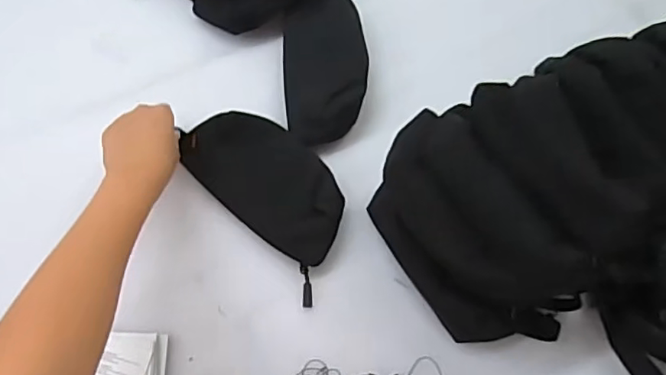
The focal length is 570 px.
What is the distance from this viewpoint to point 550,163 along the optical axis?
524mm

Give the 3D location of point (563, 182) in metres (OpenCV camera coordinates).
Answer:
(0.190, -0.006, 0.509)

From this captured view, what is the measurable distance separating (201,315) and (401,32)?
20.76 inches

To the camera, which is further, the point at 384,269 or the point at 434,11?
the point at 434,11

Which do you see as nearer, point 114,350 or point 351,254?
point 114,350

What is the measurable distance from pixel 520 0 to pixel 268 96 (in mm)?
436

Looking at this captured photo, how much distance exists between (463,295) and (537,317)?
0.09 metres

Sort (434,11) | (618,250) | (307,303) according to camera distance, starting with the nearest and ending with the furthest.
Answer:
1. (618,250)
2. (307,303)
3. (434,11)

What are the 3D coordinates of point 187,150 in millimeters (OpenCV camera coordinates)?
(-159, -41, 599)

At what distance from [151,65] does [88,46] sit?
0.08 m

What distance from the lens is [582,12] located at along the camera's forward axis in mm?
793

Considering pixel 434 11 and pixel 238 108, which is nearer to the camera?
pixel 238 108

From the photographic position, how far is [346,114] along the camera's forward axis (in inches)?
24.52

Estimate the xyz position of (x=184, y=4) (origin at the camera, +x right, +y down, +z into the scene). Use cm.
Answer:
(-18.4, -22.5, 66.8)

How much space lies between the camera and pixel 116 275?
0.41m

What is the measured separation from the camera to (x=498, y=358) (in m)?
0.59

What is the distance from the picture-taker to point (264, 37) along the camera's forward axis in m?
0.65

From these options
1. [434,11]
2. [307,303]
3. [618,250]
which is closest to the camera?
[618,250]

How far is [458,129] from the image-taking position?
1.724 ft

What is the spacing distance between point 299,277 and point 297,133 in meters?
0.15

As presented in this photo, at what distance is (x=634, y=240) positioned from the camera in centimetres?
52.6

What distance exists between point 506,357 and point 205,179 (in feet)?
1.13

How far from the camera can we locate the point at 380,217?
1.968ft
